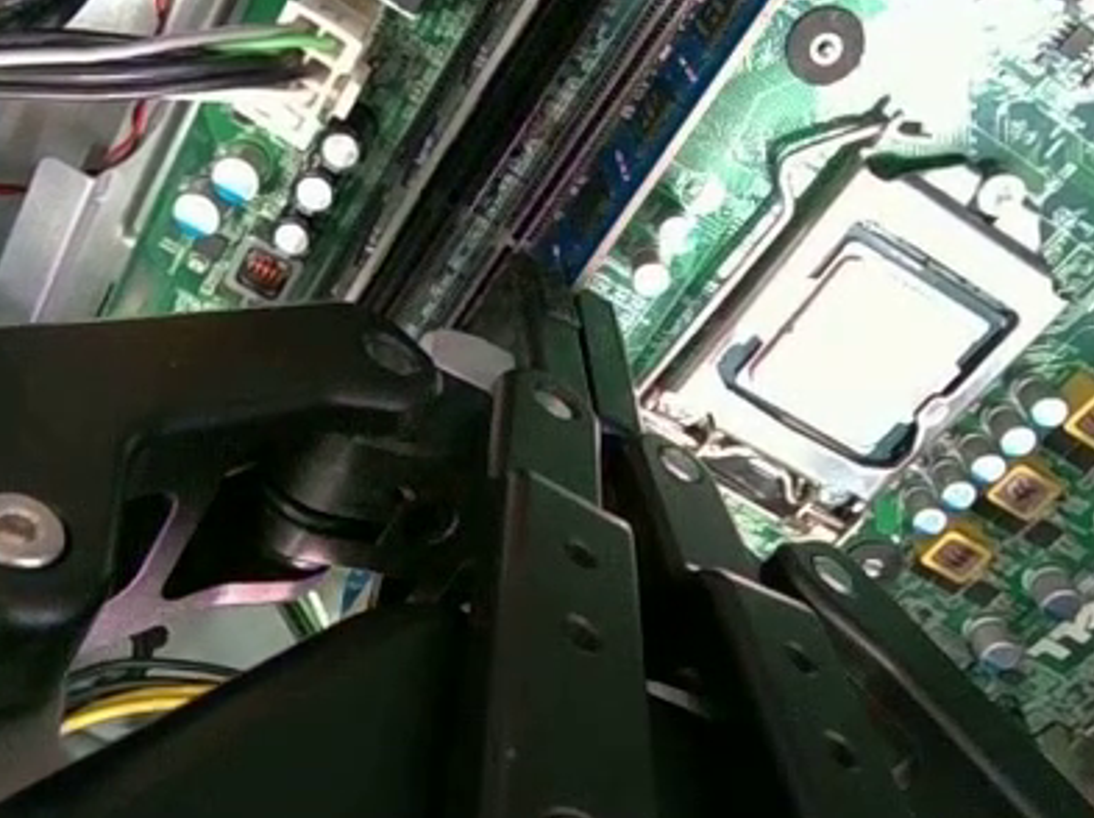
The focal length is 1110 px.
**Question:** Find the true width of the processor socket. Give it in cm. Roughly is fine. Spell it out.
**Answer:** Six centimetres

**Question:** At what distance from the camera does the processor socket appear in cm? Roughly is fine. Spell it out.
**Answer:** Nineteen centimetres

